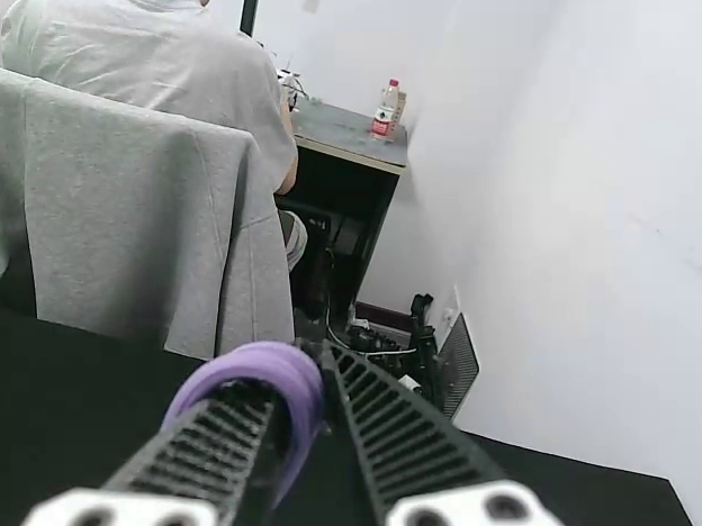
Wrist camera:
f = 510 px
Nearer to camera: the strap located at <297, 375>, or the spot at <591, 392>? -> The strap located at <297, 375> is closer to the camera.
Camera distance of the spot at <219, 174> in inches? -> It's about 26.0 inches away.
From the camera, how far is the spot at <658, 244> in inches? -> 30.1 inches, roughly.
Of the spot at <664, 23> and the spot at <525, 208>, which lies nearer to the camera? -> The spot at <664, 23> is closer.
